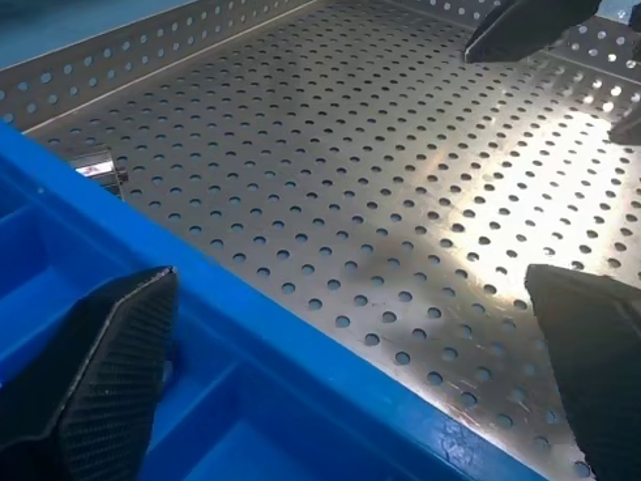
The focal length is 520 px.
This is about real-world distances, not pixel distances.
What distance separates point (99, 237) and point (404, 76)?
286mm

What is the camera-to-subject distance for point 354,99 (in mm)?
355

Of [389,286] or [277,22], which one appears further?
[277,22]

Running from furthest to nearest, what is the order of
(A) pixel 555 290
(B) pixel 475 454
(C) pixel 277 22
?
(C) pixel 277 22 > (B) pixel 475 454 > (A) pixel 555 290

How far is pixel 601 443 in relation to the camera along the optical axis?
7.8 cm

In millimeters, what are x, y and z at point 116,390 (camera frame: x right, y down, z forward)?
(-29, 21, 71)

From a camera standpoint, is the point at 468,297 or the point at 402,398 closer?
the point at 402,398

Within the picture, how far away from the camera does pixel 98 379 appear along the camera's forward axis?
0.066m

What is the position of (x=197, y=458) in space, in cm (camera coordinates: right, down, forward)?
(-4.0, 7.0, 16.2)

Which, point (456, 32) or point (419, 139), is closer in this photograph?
point (419, 139)

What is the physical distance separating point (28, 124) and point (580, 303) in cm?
31.9

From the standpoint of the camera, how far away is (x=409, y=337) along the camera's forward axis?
218mm

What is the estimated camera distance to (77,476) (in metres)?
0.060

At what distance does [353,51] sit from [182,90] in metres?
0.145

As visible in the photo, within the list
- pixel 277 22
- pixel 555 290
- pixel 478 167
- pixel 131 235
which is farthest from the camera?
pixel 277 22

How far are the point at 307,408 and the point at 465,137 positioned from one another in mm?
245

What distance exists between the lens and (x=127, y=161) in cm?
28.8

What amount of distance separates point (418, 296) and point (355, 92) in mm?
185

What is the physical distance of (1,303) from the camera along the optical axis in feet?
0.652

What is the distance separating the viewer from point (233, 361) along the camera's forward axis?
0.519 ft

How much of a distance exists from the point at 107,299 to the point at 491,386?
6.62 inches

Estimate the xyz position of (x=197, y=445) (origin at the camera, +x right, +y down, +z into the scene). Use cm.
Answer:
(-3.9, 6.5, 15.9)

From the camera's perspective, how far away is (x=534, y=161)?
328 mm
